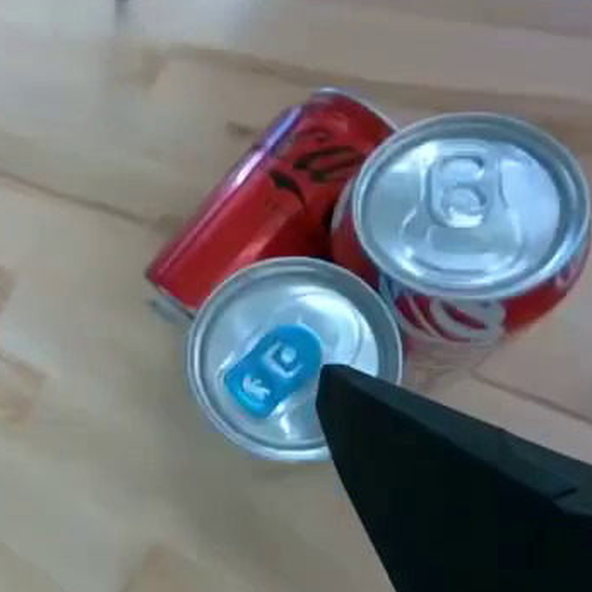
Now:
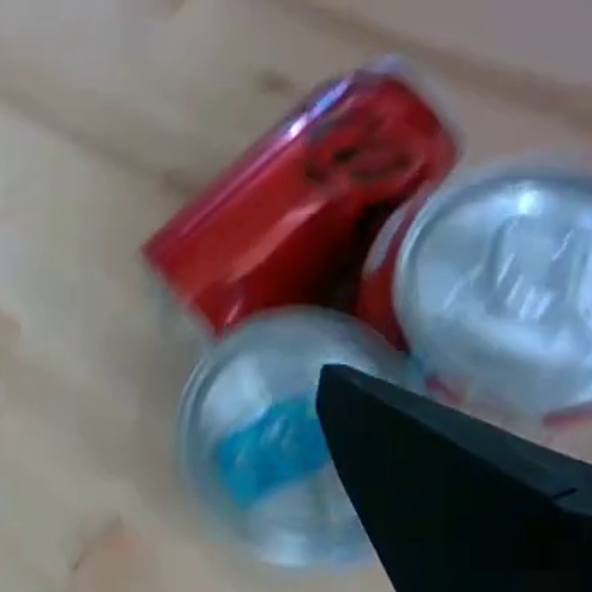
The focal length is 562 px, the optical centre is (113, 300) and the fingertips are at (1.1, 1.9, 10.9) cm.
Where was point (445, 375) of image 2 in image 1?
[410, 296]
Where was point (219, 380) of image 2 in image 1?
[214, 338]
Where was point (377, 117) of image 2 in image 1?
[324, 128]
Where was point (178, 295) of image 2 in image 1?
[181, 310]
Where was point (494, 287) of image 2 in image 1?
[433, 216]
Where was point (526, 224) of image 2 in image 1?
[449, 163]
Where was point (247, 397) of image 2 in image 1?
[241, 340]
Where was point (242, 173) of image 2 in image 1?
[220, 194]
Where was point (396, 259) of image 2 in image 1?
[351, 207]
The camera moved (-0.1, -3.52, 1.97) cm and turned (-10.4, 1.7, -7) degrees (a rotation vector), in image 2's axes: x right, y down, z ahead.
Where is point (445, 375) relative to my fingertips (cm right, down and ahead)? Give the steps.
Match in image 1: (410, 296)
Lens distortion: small
With the camera's turn undone = (410, 296) rotated by (10.4, -1.7, 7) degrees = (397, 229)
Parallax in y = 229 - 375 = -146 px
Pixels from centre = 229 - 300 = -71 px
Depth = (focal length * move down - pixels from centre * move ahead) / parallax = (562 * (-3.52) - (-71) * 1.97) / (-146) = (-1978.24 - (-139.87)) / (-146) = -1838.37 / (-146) = 12.6 cm
Right of the camera = (x - centre x) * depth / focal length = (445 - 113) * 12.6 / 562 = 7.4 cm
Down from the camera = (y - centre y) * depth / focal length = (375 - 300) * 12.6 / 562 = 1.7 cm
From the fingertips = (right, down, depth) - fingertips = (7.4, 1.7, 12.6) - (1.1, 1.9, 10.9) = (6.3, -0.2, 1.7) cm
Between the fingers? no
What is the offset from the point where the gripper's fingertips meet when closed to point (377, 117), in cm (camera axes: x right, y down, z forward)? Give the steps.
Match in image 1: (324, 128)
Lens distortion: small
With the camera's turn undone = (324, 128) rotated by (10.4, -1.7, 7) degrees = (346, 40)
Parallax in y = 40 - 117 = -77 px
Pixels from centre = 40 - 300 = -260 px
Depth = (focal length * move down - pixels from centre * move ahead) / parallax = (562 * (-3.52) - (-260) * 1.97) / (-77) = (-1978.24 - (-512.2)) / (-77) = -1466.04 / (-77) = 19.0 cm
Right of the camera ~ 9.1 cm
Down from the camera ~ -6.3 cm
From the fingertips = (right, down, depth) - fingertips = (9.1, -6.3, 19.0) - (1.1, 1.9, 10.9) = (8.0, -8.2, 8.1) cm
Between the fingers? no
